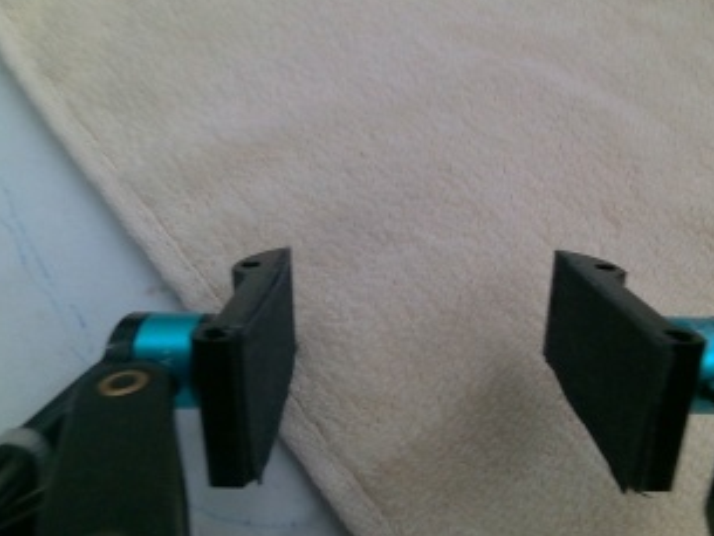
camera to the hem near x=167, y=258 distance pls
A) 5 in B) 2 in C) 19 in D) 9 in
A) 5 in

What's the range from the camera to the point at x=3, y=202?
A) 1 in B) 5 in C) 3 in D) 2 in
B) 5 in

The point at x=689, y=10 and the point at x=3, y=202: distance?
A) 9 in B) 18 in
A) 9 in

